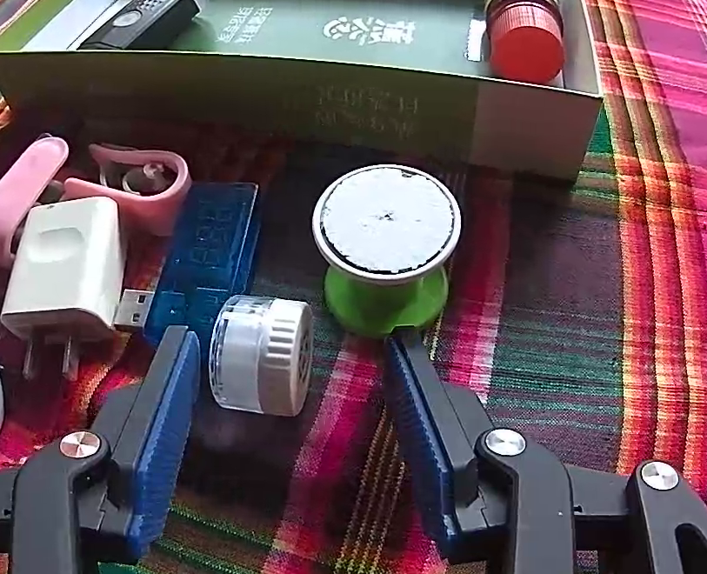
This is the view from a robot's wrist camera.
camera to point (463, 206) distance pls 16.2 centimetres.
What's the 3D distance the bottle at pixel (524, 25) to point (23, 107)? 21.3 centimetres.
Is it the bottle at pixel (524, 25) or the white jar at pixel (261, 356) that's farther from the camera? The bottle.
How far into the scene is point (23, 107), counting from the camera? 19.7 centimetres.
